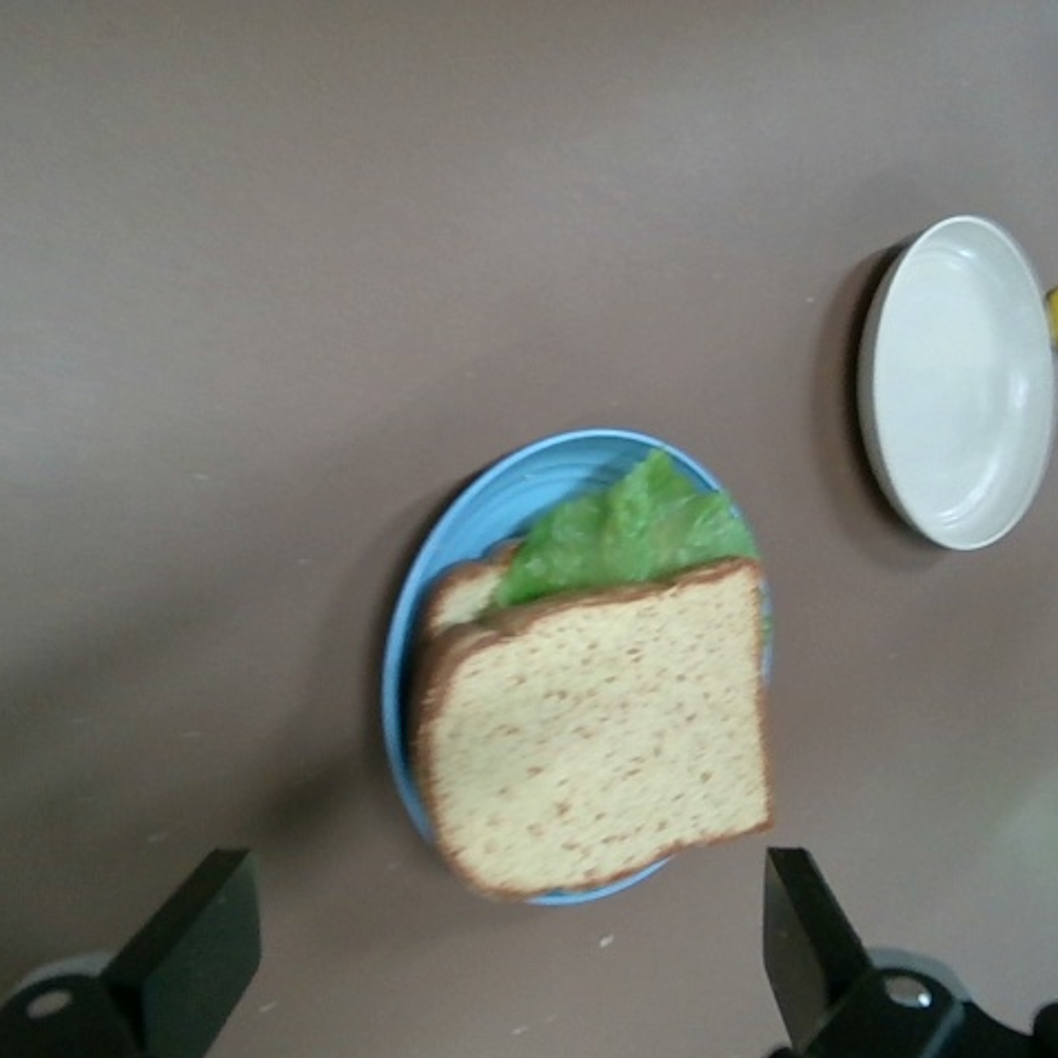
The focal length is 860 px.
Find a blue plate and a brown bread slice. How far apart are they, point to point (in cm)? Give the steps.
Blue plate: at (573, 464), depth ≈ 36.7 cm
Brown bread slice: at (593, 726), depth ≈ 32.6 cm
Gap in the image plane ≈ 10.3 cm
Depth gap = 36.7 - 32.6 = 4.1 cm
Straight-line distance = sqrt(gap in the image plane^2 + depth gap^2) = sqrt(10.3^2 + 4.1^2) = 11.1 cm
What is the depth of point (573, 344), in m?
0.38
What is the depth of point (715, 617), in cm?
34.2
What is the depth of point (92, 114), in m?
0.27
